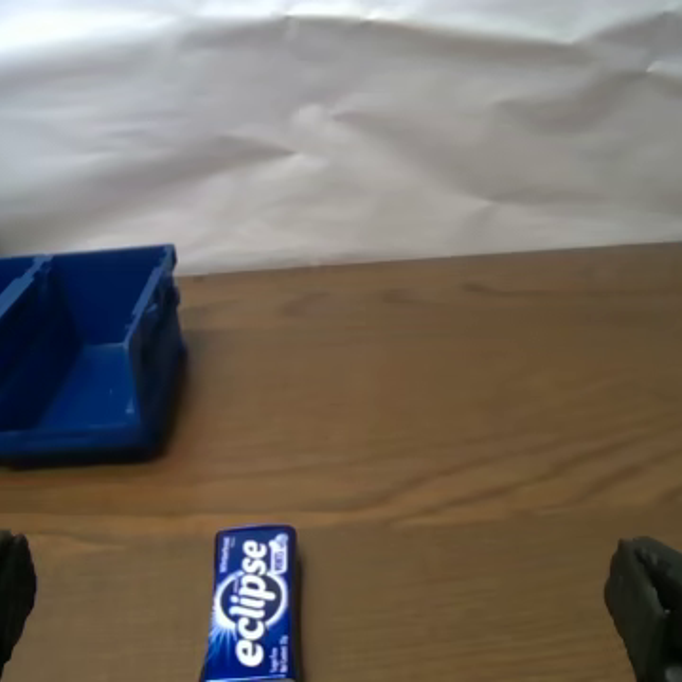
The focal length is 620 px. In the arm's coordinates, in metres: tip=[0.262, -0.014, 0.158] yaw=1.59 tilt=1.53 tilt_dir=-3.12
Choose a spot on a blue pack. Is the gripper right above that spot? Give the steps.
Blue pack: at (252, 603)
Going straight down, the gripper lands: below the image
Gap right in the image ≈ -0.042 m
Gap up in the image ≈ 0.099 m
Image right, in the arm's axes = (cos(yaw), sin(yaw)) = (cos(1.59), sin(1.59)) = (-0.019, 1.000)
Image up, in the arm's axes = (-sin(yaw), cos(yaw)) = (-1.000, -0.019)
Move = gap right × image right + gap up × image up = -0.042 × (-0.019, 1.000) + 0.099 × (-1.000, -0.019) = (-0.098, -0.044) m
Goal = tip + move = (0.262, -0.014) + (-0.098, -0.044) = (0.164, -0.058) m
Length of the move = √((-0.098)² + (-0.044)²) = 0.107 m
Lined up (within 0.02 m)? 0.107 ≥ 0.02, so no
